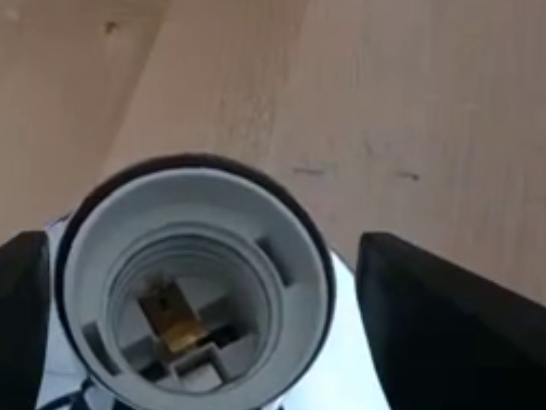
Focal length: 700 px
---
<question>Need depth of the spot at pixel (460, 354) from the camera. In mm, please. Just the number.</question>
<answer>85</answer>
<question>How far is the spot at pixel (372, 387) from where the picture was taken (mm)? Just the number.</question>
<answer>181</answer>
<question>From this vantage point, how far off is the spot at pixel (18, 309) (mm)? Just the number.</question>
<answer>83</answer>
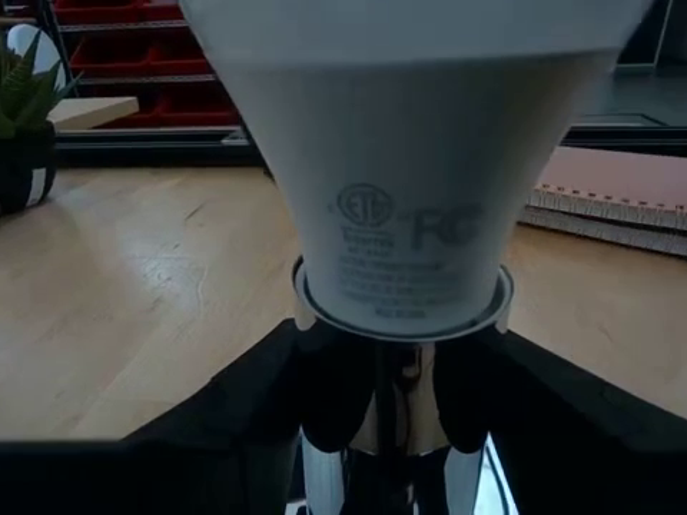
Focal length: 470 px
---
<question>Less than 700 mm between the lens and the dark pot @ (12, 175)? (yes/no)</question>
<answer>Yes.</answer>
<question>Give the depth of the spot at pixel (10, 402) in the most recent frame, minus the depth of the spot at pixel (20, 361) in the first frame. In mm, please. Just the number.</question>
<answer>83</answer>
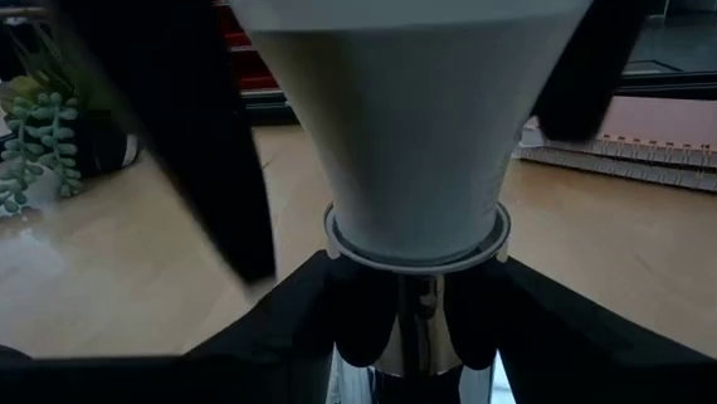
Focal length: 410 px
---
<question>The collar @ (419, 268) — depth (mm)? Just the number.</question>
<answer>75</answer>
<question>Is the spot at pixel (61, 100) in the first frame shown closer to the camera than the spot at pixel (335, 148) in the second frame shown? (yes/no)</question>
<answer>No.</answer>
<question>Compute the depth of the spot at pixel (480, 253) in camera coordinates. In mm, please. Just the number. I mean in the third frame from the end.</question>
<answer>203</answer>
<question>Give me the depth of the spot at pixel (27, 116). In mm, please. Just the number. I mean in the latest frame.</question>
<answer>304</answer>
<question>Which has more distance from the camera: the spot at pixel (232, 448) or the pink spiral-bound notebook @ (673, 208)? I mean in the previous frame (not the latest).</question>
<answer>pink spiral-bound notebook @ (673, 208)</answer>
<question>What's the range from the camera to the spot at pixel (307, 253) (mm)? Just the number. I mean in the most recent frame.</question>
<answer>216</answer>
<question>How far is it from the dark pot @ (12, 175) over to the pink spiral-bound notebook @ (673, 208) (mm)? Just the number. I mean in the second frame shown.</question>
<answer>411</answer>
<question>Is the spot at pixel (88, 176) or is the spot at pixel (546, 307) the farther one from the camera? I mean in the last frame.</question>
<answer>spot at pixel (88, 176)</answer>
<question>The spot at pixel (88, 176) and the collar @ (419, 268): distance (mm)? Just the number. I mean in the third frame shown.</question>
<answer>357</answer>
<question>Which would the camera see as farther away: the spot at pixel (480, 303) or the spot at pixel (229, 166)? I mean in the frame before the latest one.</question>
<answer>spot at pixel (229, 166)</answer>
